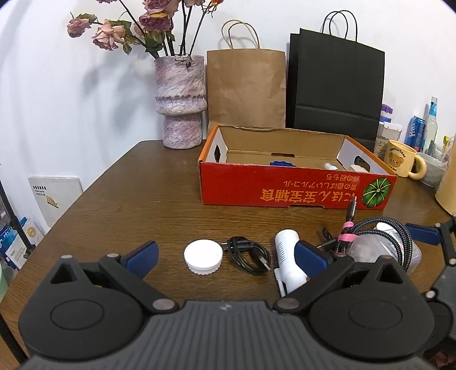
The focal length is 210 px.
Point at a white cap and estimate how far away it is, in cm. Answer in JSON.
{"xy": [203, 257], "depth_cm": 21.6}
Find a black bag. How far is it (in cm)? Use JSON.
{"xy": [336, 91], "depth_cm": 43.8}
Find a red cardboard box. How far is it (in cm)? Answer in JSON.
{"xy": [296, 188], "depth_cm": 29.8}
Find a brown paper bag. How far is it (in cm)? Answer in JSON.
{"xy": [246, 88], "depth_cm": 49.9}
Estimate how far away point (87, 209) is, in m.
0.307
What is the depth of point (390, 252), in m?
0.172
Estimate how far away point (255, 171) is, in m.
0.288
